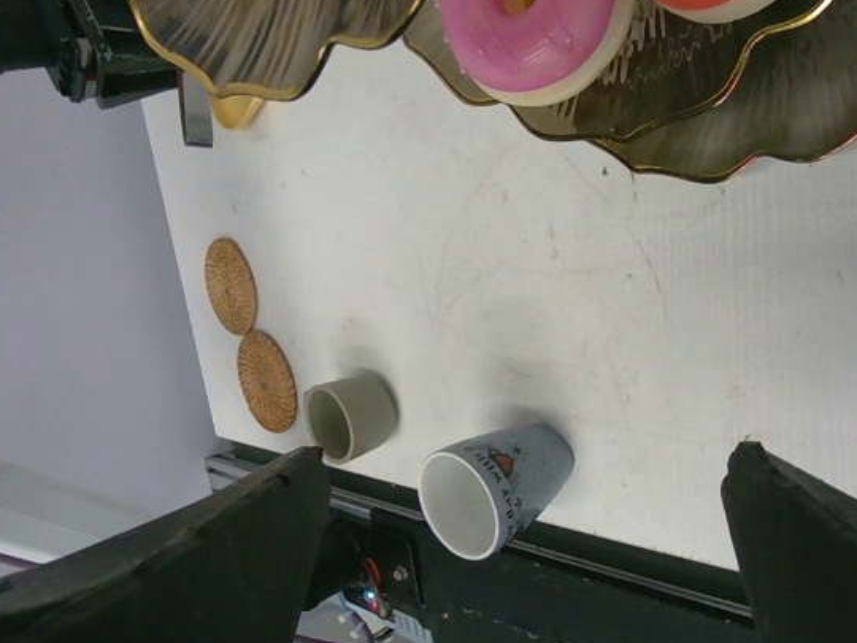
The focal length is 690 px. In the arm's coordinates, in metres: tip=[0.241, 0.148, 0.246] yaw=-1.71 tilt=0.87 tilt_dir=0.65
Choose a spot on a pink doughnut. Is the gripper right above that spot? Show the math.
Pink doughnut: pixel (537, 37)
Going straight down, the gripper lands at: (851, 297)
Offset right in the picture ≈ -0.061 m
Offset up in the picture ≈ 0.099 m
Picture right, in the arm's axes = (cos(yaw), sin(yaw)) = (cos(-1.71), sin(-1.71)) = (-0.139, -0.990)
Picture up, in the arm's axes = (-sin(yaw), cos(yaw)) = (0.990, -0.139)
Move = offset right × picture right + offset up × picture up = -0.061 × (-0.139, -0.990) + 0.099 × (0.990, -0.139) = (0.106, 0.047) m
Target = tip + move = (0.241, 0.148) + (0.106, 0.047) = (0.347, 0.195) m
Length of the move = √(0.106² + 0.047²) = 0.116 m
Lined up (within 0.02 m)? 0.116 ≥ 0.02, so no
